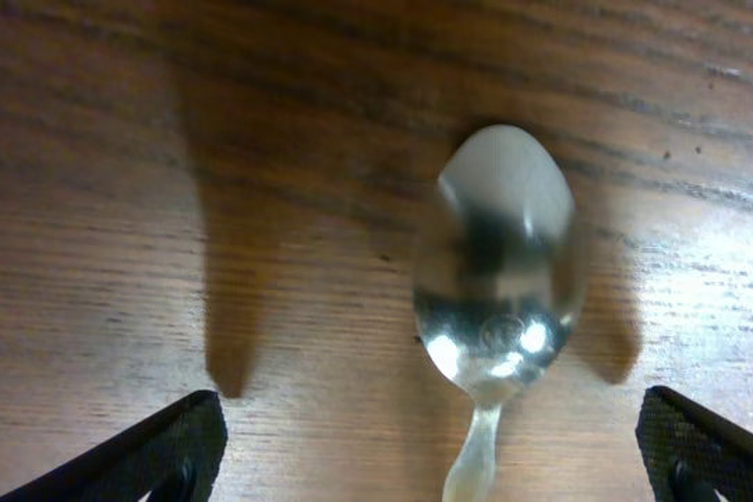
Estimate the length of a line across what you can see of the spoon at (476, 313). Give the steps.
True span: about 2.6 cm
Edge pixels: (416, 313), (577, 313)
Span in pixels = 577 - 416 = 161 px
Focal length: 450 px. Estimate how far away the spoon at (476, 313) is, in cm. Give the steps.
Depth = focal length * true span / span in pixels = 450 * 2.6 / 161 = 7.3 cm
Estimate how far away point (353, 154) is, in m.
0.069
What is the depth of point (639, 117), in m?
0.067
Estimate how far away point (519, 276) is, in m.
0.067
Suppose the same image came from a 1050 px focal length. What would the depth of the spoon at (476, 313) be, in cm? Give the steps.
Depth = focal length * true span / span in pixels = 1050 * 2.6 / 161 = 17.0 cm
